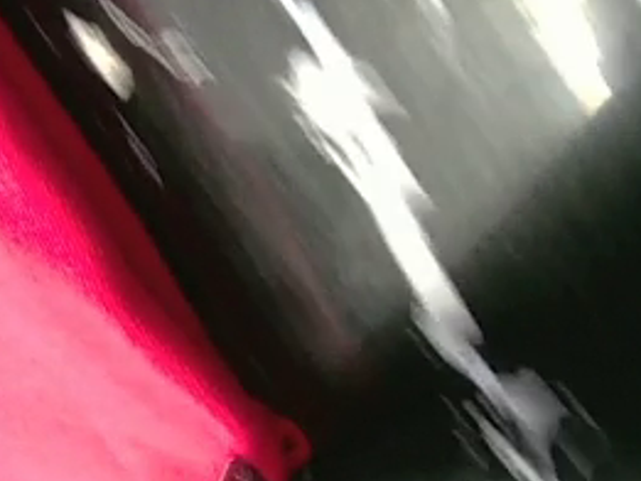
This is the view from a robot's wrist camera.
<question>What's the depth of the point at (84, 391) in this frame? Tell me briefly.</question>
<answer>160 mm, roughly.</answer>
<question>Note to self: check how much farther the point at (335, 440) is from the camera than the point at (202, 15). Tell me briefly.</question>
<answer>37 mm behind.</answer>
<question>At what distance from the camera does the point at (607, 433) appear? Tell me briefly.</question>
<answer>Depth: 95 mm.</answer>
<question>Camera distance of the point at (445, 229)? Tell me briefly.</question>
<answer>The depth is 93 mm.</answer>
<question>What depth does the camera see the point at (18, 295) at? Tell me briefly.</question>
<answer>I'd estimate 151 mm.</answer>
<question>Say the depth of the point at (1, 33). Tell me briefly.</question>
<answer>Its depth is about 123 mm.</answer>
